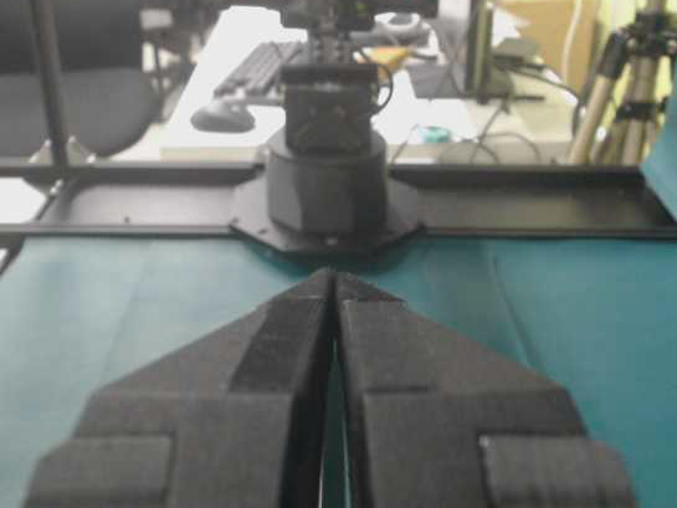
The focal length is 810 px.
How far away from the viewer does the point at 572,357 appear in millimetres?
654

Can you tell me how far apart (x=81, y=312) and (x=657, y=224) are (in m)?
0.60

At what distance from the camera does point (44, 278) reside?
76.0cm

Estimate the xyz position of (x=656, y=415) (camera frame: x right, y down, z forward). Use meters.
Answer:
(0.232, 0.118, 0.590)

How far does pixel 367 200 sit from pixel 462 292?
126 mm

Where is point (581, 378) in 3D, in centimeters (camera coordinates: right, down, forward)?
(18.9, 9.7, 62.8)

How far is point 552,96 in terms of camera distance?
1.50 m

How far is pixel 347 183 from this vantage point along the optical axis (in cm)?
74.7

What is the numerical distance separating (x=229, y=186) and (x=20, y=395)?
0.41 metres

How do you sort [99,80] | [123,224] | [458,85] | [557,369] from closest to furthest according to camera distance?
[557,369]
[123,224]
[458,85]
[99,80]

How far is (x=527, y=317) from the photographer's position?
2.310 feet

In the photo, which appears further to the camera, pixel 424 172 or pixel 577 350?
pixel 424 172

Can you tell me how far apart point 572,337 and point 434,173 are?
1.112ft

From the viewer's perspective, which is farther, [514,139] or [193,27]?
[193,27]

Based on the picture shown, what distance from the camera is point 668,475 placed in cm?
53.6

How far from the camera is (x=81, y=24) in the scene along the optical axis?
192.9 centimetres

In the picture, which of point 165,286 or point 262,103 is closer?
point 165,286

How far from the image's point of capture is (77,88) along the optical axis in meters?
1.92

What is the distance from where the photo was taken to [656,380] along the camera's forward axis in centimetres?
62.6

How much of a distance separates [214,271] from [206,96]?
632mm

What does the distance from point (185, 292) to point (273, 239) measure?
0.10 metres

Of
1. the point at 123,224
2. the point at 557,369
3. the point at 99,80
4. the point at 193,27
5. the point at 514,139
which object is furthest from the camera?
the point at 193,27

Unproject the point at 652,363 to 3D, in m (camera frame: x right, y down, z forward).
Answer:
(0.251, 0.087, 0.646)
